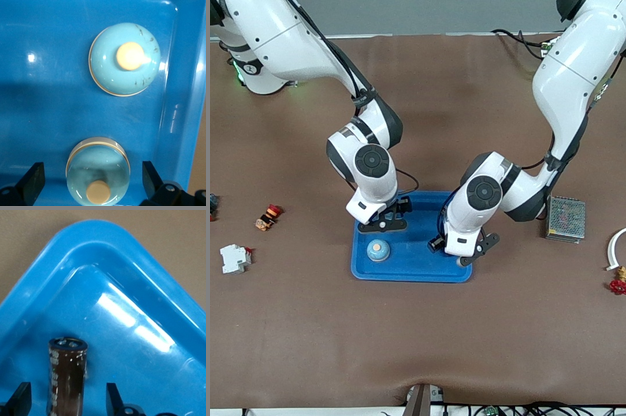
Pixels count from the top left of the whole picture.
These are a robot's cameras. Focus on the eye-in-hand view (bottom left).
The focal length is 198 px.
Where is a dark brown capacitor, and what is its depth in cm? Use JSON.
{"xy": [66, 379], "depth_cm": 13.5}
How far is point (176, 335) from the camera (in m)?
0.173
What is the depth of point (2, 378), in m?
0.160
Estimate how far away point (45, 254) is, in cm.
11.5
